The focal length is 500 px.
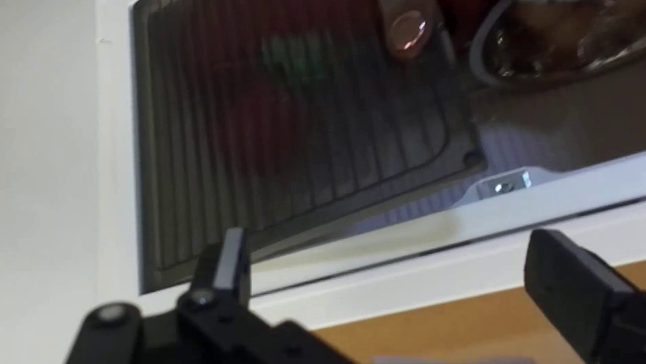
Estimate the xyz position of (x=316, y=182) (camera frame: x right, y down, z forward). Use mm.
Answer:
(-4, 0, 260)

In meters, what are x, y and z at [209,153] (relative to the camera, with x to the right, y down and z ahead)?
(-0.067, -0.017, 0.295)

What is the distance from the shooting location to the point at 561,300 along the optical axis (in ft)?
0.478

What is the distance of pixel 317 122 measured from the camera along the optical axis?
0.271 metres

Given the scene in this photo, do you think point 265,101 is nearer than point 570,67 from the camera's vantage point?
Yes

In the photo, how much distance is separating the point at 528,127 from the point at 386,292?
0.335m

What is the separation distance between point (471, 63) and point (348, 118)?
227 mm

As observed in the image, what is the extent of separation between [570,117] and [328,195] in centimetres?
33.1

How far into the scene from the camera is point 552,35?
44.5 cm

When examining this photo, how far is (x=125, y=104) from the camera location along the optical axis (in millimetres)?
330

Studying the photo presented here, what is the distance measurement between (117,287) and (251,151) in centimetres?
11.4

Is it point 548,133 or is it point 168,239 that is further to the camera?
point 548,133

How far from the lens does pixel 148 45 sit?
342mm

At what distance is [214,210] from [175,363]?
17.5 centimetres

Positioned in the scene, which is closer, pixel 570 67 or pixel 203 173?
pixel 203 173

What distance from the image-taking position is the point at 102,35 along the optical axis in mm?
360

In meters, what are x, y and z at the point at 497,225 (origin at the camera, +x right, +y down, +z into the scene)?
(0.074, 0.018, 0.219)

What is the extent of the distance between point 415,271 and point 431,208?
0.097 ft

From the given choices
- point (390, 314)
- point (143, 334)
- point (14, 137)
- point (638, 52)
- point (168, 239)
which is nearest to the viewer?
point (143, 334)

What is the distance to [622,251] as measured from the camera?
0.648 feet

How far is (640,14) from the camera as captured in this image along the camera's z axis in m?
0.422

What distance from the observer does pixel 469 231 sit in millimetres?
223

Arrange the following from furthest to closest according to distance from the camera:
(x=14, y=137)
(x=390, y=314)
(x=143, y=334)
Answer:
1. (x=14, y=137)
2. (x=390, y=314)
3. (x=143, y=334)
